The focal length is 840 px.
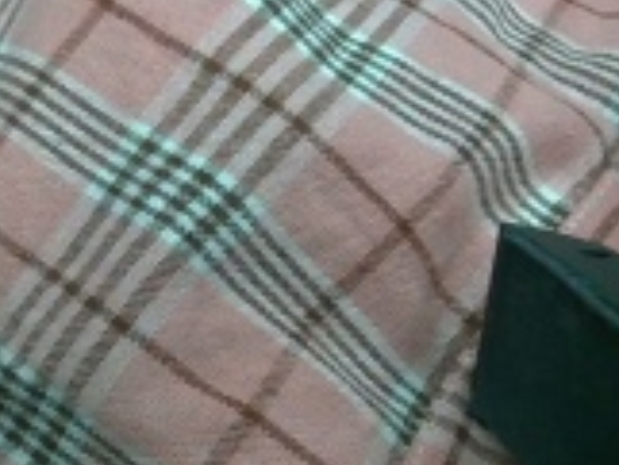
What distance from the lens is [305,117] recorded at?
14.8 centimetres

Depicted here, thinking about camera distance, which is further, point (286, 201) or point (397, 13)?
point (397, 13)

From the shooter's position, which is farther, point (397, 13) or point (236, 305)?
point (397, 13)

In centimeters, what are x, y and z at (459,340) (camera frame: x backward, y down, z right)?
(-12.7, 1.6, 2.1)

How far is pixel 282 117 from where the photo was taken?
14.7 cm

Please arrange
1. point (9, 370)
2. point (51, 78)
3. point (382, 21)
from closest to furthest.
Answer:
1. point (9, 370)
2. point (51, 78)
3. point (382, 21)

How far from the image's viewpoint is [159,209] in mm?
138

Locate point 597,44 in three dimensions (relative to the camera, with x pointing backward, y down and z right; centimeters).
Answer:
(-17.6, -3.6, 5.3)

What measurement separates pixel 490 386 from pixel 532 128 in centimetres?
6.1

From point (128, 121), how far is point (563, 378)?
0.082 meters

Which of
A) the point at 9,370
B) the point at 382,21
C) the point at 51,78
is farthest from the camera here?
the point at 382,21

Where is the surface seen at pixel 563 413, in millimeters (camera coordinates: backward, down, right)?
(-97, 20, 27)

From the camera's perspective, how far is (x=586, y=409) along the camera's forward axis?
93 millimetres

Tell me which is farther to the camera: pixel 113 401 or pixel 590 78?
pixel 590 78

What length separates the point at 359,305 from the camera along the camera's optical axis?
12.9cm

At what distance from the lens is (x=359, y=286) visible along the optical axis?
0.130m

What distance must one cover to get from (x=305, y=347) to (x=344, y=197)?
26 mm

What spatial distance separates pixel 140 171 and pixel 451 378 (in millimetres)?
59

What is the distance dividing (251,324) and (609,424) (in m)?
0.061

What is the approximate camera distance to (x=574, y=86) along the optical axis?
0.556 feet

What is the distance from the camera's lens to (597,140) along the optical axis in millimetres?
162

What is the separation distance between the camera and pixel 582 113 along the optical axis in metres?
0.167

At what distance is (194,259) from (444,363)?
0.042m
